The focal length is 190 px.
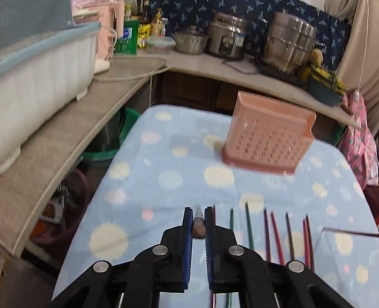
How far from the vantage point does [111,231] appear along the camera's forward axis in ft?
0.87

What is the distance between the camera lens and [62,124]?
339 mm

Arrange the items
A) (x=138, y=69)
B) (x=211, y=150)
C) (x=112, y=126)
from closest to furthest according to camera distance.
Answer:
(x=211, y=150) → (x=138, y=69) → (x=112, y=126)

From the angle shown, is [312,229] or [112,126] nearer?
[312,229]

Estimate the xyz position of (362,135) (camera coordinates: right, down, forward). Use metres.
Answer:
(1.029, -0.128, 0.808)

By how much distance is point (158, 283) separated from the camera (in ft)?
0.20

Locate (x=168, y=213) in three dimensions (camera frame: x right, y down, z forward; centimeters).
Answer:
(-3.5, 9.7, 30.7)

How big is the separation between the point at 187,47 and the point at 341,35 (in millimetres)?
1079

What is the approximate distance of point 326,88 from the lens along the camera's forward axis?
2.441 feet

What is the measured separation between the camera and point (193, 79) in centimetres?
87.9

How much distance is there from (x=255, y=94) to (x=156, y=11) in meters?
0.79

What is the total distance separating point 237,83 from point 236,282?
788 mm

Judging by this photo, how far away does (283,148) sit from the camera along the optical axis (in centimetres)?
36.8

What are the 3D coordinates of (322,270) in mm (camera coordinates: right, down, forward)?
(236, 208, 239)

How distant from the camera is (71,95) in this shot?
367 mm

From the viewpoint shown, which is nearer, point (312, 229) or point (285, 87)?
point (312, 229)

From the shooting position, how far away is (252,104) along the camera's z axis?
14.64 inches

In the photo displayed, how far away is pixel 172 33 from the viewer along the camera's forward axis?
118.7 cm

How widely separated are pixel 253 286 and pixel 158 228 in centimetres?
25.7

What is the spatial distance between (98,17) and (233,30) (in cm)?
68.0

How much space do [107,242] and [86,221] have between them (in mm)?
52

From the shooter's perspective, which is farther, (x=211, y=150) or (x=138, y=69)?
(x=138, y=69)

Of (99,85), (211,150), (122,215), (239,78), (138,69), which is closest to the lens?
(122,215)
